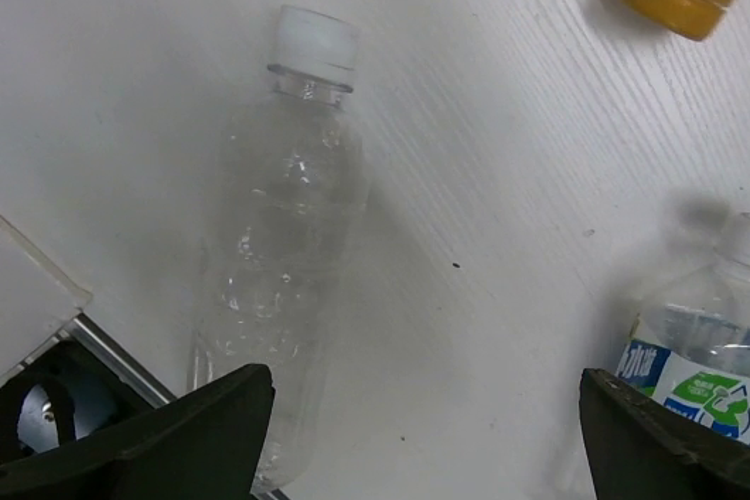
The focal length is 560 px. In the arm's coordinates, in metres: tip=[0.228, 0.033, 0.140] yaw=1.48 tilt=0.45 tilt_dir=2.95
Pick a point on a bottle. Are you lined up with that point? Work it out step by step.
Bottle: pixel (293, 190)
Where the gripper would land: (420, 235)
Error right in the picture ≈ -0.059 m
Error up in the picture ≈ 0.023 m
Picture right, in the arm's axes = (cos(yaw), sin(yaw)) = (cos(1.48), sin(1.48)) = (0.091, 0.996)
Picture up, in the arm's axes = (-sin(yaw), cos(yaw)) = (-0.996, 0.091)
Move = error right · picture right + error up · picture up = -0.059 · (0.091, 0.996) + 0.023 · (-0.996, 0.091) = (-0.028, -0.057) m
Goal = tip + move = (0.228, 0.033) + (-0.028, -0.057) = (0.200, -0.024) m
Distance to move = √((-0.028)² + (-0.057)²) = 0.064 m
Lined up (within 0.02 m)? 0.064 ≥ 0.02, so no
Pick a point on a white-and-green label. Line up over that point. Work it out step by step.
White-and-green label: pixel (733, 404)
Where the gripper would land: (420, 235)
Error right in the picture ≈ 0.134 m
Error up in the picture ≈ -0.058 m
Picture right, in the arm's axes = (cos(yaw), sin(yaw)) = (cos(1.48), sin(1.48)) = (0.091, 0.996)
Picture up, in the arm's axes = (-sin(yaw), cos(yaw)) = (-0.996, 0.091)
Move = error right · picture right + error up · picture up = 0.134 · (0.091, 0.996) + (-0.058) · (-0.996, 0.091) = (0.070, 0.128) m
Goal = tip + move = (0.228, 0.033) + (0.070, 0.128) = (0.298, 0.161) m
Distance to move = √(0.070² + 0.128²) = 0.146 m
Lined up already (within 0.02 m)? 0.146 ≥ 0.02, so no
